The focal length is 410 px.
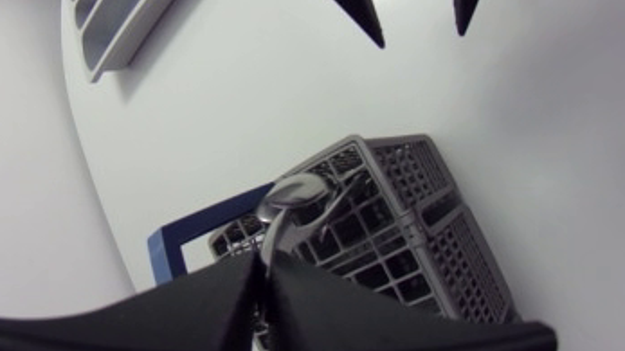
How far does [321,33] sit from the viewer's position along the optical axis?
351 millimetres

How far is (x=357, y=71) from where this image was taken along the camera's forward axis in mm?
338

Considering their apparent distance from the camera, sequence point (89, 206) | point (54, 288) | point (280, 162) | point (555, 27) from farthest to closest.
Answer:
point (89, 206) → point (54, 288) → point (280, 162) → point (555, 27)

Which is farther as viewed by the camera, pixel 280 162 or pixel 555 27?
pixel 280 162

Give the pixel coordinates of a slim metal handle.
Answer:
(276, 234)

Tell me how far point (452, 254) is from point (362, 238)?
6.3 centimetres

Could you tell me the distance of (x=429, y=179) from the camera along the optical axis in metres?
0.268

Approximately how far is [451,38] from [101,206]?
0.615 metres

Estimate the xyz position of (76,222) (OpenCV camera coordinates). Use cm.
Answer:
(-39.0, 8.3, 59.7)

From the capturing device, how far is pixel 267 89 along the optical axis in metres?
0.394

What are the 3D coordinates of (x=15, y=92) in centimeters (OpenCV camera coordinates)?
(-55.8, -15.4, 61.2)

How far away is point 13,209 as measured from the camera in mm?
523

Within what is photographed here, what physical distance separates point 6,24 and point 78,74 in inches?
10.63

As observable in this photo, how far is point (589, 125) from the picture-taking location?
0.783 feet

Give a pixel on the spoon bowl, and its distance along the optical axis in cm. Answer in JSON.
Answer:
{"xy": [296, 197], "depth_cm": 21.3}

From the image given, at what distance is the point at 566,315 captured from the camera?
25.9 cm

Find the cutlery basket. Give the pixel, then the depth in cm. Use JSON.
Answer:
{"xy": [415, 215], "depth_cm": 22.3}

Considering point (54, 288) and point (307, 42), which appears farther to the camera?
point (54, 288)

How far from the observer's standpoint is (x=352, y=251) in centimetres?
22.4

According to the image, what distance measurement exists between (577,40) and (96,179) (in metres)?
0.695
